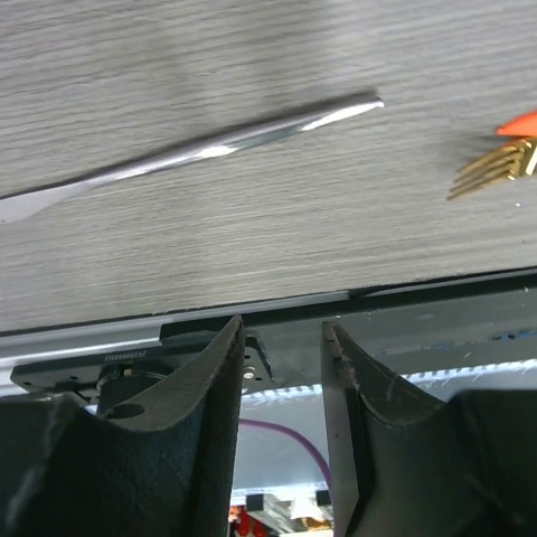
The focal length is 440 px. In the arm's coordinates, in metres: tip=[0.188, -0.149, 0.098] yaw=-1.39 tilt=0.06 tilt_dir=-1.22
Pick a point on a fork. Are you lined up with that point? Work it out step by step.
Fork: at (525, 157)
Where the gripper would land: (276, 168)
Error right in the picture ≈ 0.114 m
Error up in the picture ≈ 0.008 m
Picture right, in the arm's axes = (cos(yaw), sin(yaw)) = (cos(-1.39), sin(-1.39)) = (0.180, -0.984)
Picture up, in the arm's axes = (-sin(yaw), cos(yaw)) = (0.984, 0.180)
Move = error right * picture right + error up * picture up = 0.114 * (0.180, -0.984) + 0.008 * (0.984, 0.180) = (0.028, -0.111) m
Target = tip + move = (0.188, -0.149) + (0.028, -0.111) = (0.216, -0.260) m
Distance to move = sqrt(0.028^2 + (-0.111)^2) = 0.114 m
Lined up (within 0.02 m)? 0.114 >= 0.02, so no
